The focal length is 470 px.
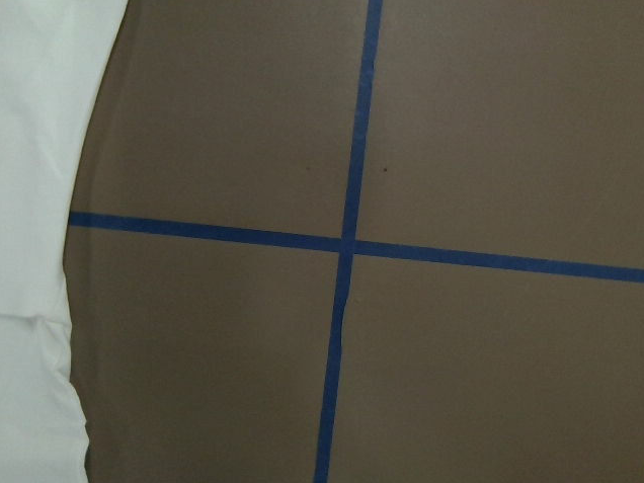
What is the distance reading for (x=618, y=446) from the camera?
0.342m

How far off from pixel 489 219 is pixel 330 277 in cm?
12.2

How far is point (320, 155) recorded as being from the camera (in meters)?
0.328

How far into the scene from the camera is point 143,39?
0.321 metres

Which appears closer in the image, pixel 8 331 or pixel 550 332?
pixel 8 331

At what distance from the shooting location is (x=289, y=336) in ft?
1.072

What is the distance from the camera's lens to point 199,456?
32.3 centimetres

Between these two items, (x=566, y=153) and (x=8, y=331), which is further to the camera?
(x=566, y=153)

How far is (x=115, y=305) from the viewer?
31.9 cm

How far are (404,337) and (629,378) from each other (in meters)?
0.171

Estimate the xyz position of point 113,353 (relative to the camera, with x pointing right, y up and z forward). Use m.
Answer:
(-0.141, -0.076, 0.319)

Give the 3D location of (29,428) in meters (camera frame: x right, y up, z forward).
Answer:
(-0.192, -0.123, 0.307)

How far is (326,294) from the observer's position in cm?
32.8

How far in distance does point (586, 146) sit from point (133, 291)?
0.339 m

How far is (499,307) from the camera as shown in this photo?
1.104 ft

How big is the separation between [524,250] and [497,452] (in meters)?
0.146

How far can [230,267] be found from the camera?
1.064ft

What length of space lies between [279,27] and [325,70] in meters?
0.043

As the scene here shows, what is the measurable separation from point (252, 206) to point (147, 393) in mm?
147

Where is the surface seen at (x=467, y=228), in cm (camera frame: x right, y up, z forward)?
(10.4, 0.9, 33.5)
